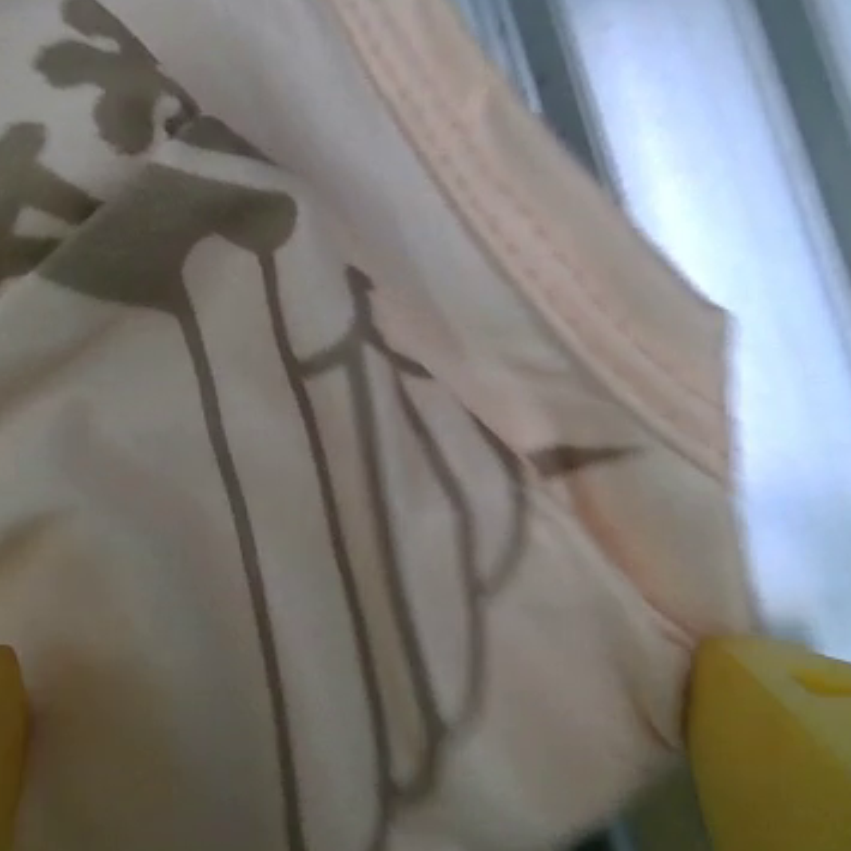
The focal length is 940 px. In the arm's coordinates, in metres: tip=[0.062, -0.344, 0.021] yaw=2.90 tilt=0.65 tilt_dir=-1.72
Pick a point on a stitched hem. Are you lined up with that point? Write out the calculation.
Stitched hem: pixel (516, 185)
Spot straight below the gripper: (351, 698)
Error right in the image ≈ 0.019 m
Error up in the image ≈ 0.054 m
Image right, in the arm's axes = (cos(yaw), sin(yaw)) = (cos(2.90), sin(2.90)) = (-0.971, 0.239)
Image up, in the arm's axes = (-sin(yaw), cos(yaw)) = (-0.239, -0.971)
Move = error right × image right + error up × image up = 0.019 × (-0.971, 0.239) + 0.054 × (-0.239, -0.971) = (-0.031, -0.048) m
New position = tip + move = (0.062, -0.344) + (-0.031, -0.048) = (0.031, -0.392) m
Length of the move = √((-0.031)² + (-0.048)²) = 0.057 m
Lined up (within 0.02 m)? 0.057 ≥ 0.02, so no
